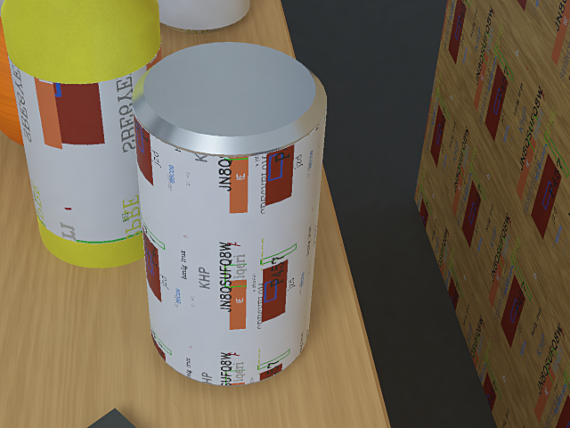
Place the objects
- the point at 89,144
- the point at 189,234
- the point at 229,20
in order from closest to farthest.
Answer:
the point at 189,234, the point at 89,144, the point at 229,20

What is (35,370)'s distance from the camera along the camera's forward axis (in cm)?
37.1

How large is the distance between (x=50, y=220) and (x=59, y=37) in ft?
0.32

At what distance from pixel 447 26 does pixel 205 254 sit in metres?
1.11

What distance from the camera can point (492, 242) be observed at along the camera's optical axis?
1.21 metres

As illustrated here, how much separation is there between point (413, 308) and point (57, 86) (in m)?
1.09

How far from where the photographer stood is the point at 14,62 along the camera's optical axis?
14.19 inches

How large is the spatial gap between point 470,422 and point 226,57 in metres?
1.01

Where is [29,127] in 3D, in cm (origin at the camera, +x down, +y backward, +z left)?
(-3.5, -37.7, 10.4)

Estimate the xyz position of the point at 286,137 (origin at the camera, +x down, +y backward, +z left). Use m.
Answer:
(-0.024, -0.295, 0.000)

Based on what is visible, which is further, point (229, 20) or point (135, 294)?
point (229, 20)

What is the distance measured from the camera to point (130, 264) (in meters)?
0.42

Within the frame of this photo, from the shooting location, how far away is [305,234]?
331 mm

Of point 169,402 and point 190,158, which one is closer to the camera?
point 190,158

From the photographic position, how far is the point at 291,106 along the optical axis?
0.997ft

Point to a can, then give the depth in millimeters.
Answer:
(229, 207), 303 millimeters

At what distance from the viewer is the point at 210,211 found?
30.5 cm

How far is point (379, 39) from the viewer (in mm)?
1996
